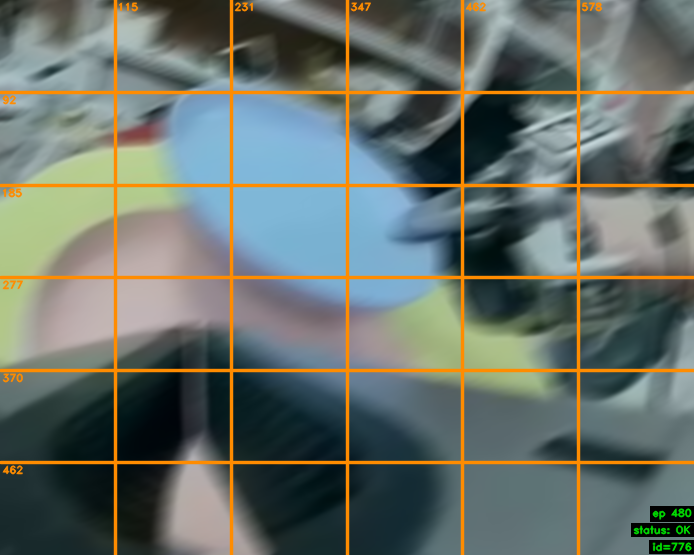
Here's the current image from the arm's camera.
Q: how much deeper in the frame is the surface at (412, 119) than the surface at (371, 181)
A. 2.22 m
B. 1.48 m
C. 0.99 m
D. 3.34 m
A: A.
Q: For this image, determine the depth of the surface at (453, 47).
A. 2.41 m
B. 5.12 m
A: A.
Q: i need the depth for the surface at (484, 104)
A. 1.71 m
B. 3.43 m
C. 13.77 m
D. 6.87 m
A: A.
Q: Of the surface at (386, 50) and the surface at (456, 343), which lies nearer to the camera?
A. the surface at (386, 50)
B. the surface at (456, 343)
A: B.
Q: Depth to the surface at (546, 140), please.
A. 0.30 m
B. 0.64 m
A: A.
